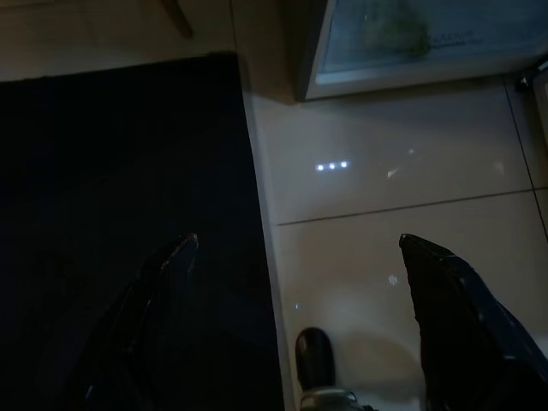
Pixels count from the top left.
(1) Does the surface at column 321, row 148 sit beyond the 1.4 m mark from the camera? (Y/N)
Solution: N
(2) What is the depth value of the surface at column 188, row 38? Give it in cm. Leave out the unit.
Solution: 70.8
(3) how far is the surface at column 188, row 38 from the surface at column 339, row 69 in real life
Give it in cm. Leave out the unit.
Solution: 33.4
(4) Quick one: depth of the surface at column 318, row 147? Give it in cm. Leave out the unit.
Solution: 65.9
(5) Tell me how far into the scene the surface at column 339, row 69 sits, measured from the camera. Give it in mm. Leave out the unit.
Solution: 584
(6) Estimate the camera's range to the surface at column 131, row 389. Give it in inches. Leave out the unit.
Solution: 2.7
